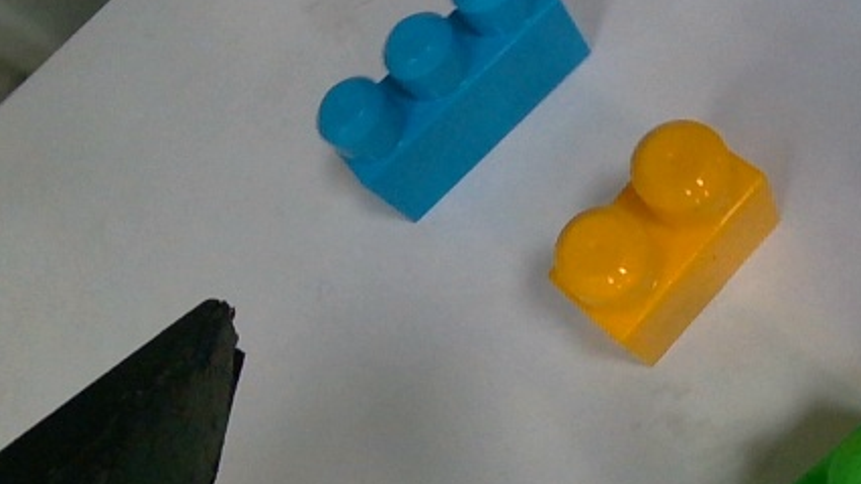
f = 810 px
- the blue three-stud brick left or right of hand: left
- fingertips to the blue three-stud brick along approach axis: 20 centimetres
